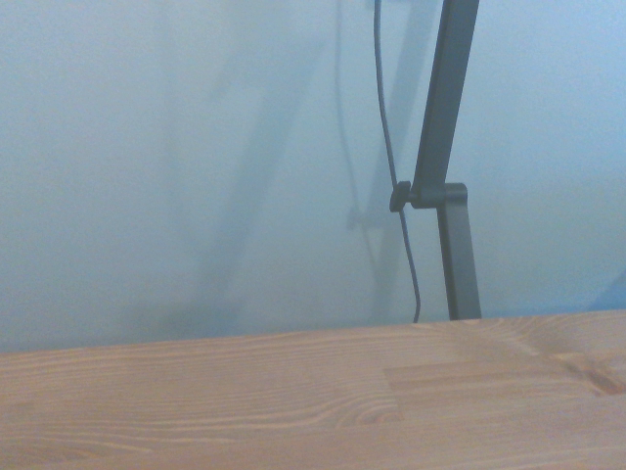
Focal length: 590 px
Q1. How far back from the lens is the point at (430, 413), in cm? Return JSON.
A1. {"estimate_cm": 42.0}

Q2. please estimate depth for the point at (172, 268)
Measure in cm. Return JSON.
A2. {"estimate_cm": 81.5}

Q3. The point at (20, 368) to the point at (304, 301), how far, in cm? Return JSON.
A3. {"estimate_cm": 53.2}

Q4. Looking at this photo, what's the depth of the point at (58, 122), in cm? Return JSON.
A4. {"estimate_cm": 65.7}

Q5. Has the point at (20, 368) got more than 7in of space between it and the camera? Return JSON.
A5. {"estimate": true}

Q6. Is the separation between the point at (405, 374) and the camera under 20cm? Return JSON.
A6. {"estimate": false}

